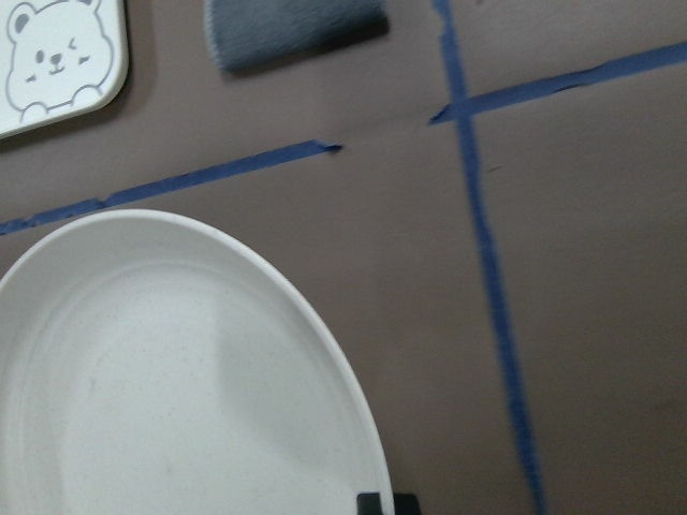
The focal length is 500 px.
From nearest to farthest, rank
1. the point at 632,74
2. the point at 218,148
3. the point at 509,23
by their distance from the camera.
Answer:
the point at 632,74 → the point at 509,23 → the point at 218,148

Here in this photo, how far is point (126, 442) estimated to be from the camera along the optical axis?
21.3 centimetres

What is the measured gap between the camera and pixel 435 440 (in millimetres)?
282

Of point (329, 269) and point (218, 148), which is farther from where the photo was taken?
point (218, 148)

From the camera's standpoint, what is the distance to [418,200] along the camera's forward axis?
0.947 ft

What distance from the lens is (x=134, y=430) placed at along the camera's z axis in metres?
0.211

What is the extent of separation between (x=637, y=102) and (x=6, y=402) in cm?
33.5

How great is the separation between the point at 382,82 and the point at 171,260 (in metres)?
0.173

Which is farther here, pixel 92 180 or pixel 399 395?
pixel 92 180

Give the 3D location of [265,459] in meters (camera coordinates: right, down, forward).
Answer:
(-0.030, 0.076, 0.185)

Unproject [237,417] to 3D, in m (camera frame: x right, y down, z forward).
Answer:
(-0.041, 0.062, 0.190)

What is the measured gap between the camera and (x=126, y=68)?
36.0 cm

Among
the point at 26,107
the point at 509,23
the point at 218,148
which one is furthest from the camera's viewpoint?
the point at 26,107

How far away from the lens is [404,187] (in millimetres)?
292

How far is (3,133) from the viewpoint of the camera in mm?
392

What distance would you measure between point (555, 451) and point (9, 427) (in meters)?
0.266

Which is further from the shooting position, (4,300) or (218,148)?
(218,148)

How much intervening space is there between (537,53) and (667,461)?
22.1 cm

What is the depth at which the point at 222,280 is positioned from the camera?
192mm

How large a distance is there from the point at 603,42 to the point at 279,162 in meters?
0.194

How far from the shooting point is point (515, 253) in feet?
0.887

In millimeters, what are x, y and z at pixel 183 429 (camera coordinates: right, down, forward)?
(-65, 70, 199)

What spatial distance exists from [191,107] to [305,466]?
260 mm
